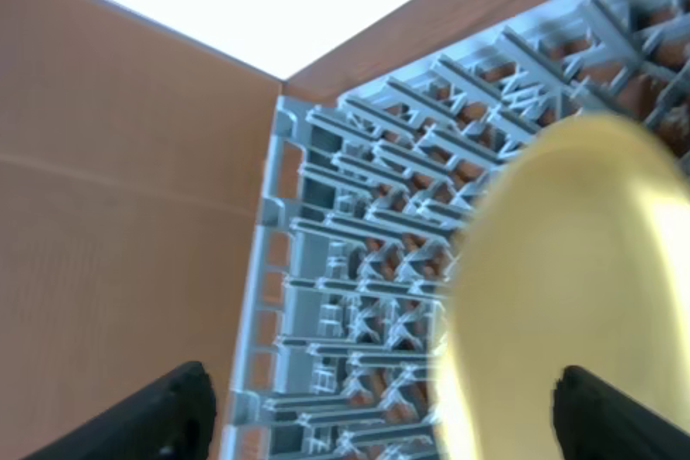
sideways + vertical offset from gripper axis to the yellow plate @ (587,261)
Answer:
Right: 9.5cm, down: 3.6cm.
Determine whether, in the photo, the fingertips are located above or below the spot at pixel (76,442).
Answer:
Above.
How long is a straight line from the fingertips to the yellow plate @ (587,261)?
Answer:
15.2cm.
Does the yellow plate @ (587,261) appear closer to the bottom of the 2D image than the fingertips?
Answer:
No.
